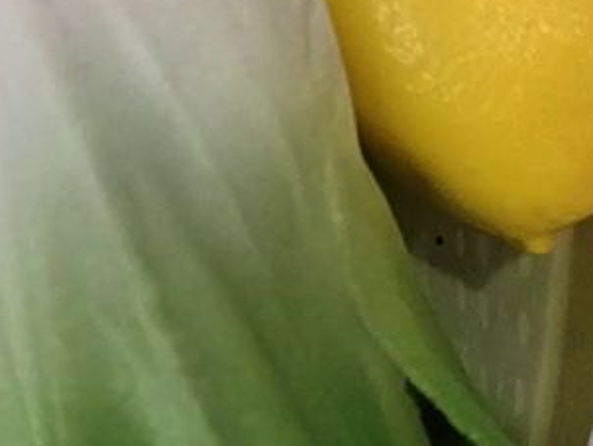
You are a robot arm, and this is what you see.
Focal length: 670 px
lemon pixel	x=507, y=22
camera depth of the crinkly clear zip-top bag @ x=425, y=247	no crinkly clear zip-top bag visible
